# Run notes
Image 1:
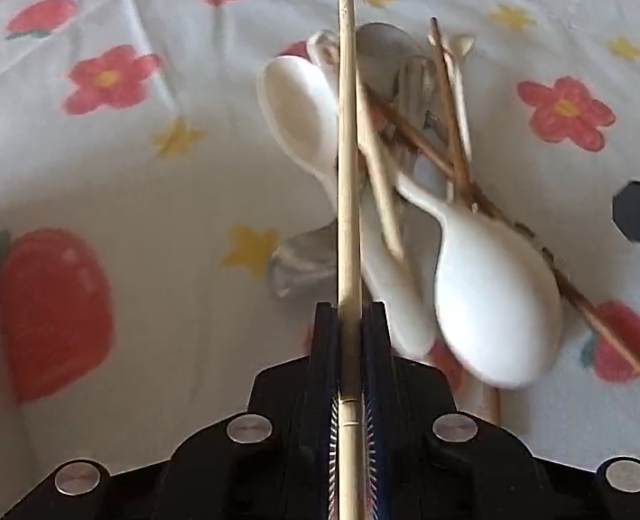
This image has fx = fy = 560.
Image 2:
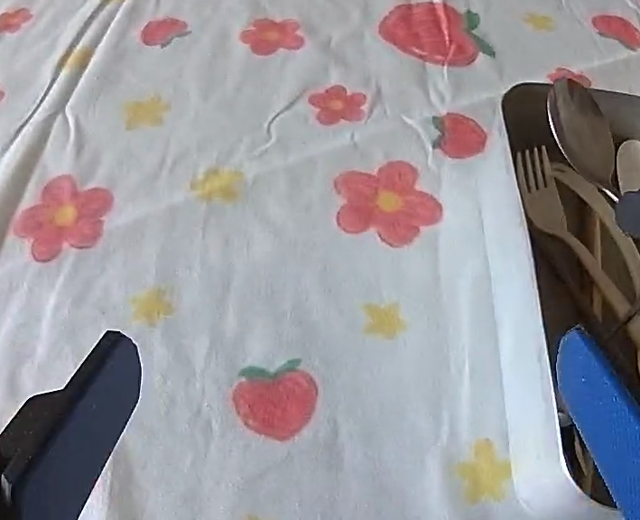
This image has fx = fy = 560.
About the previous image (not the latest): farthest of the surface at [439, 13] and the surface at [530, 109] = surface at [439, 13]
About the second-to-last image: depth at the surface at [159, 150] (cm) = 25
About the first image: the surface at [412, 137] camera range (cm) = 24
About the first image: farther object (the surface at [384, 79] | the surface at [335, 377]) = surface at [384, 79]
